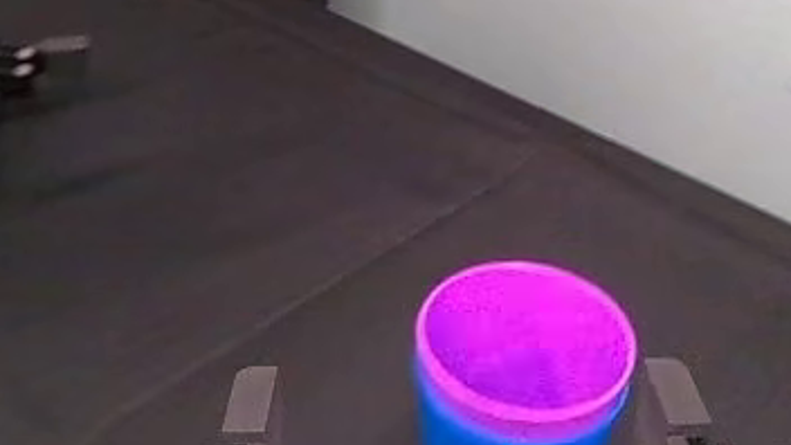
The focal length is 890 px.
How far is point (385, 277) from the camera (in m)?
0.419
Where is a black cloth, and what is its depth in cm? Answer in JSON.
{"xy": [257, 180], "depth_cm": 48.5}
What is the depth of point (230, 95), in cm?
56.7
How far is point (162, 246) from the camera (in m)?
0.432
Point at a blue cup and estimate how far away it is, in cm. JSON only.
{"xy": [526, 349], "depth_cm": 29.2}
